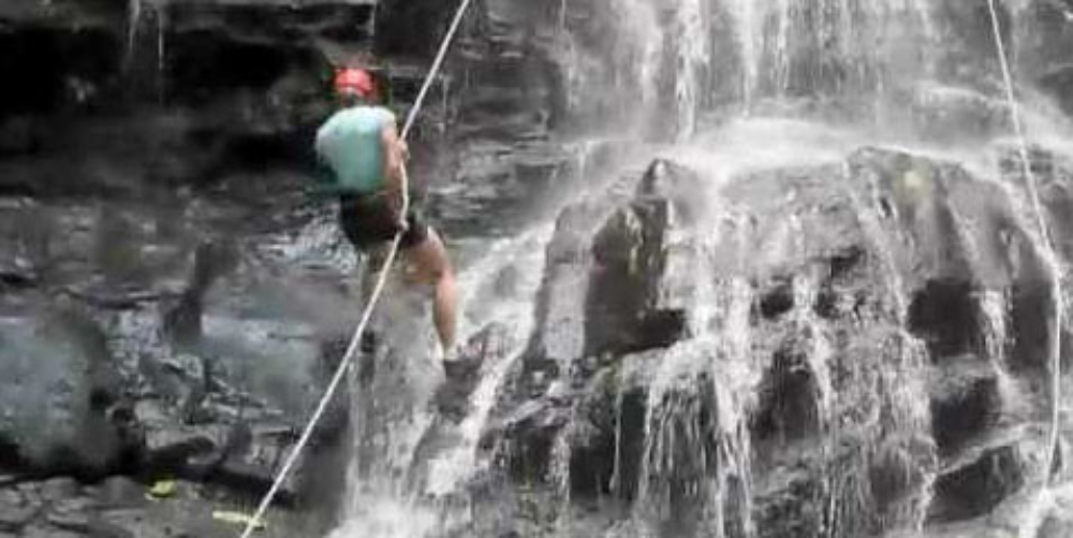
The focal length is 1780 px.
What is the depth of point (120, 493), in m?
10.344
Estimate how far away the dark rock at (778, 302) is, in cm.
1018.0
